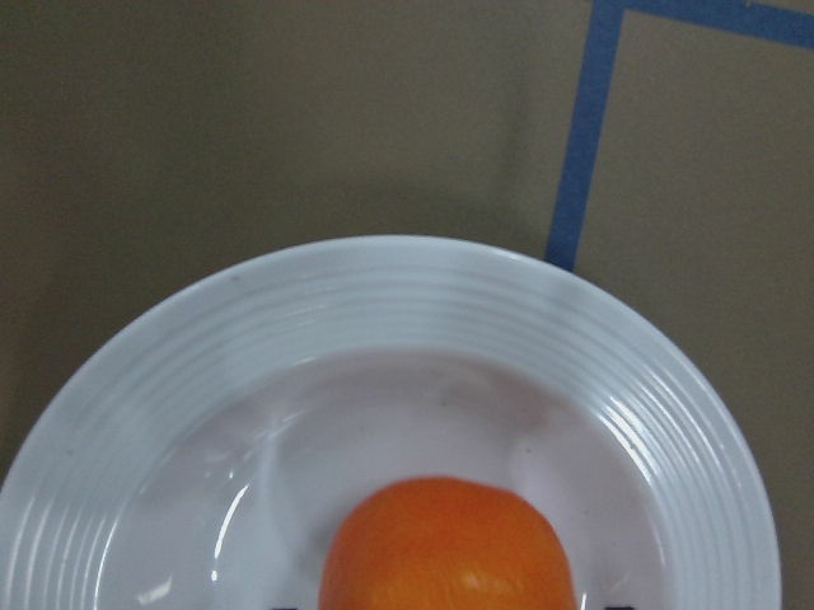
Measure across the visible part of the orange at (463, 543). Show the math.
Physical size ≈ 6.3 cm
Edge pixels: (332, 543), (560, 543)
Size in the image = 560 - 332 = 228 px
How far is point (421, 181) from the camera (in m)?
0.18
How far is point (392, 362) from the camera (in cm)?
16.1
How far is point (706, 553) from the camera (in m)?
0.17
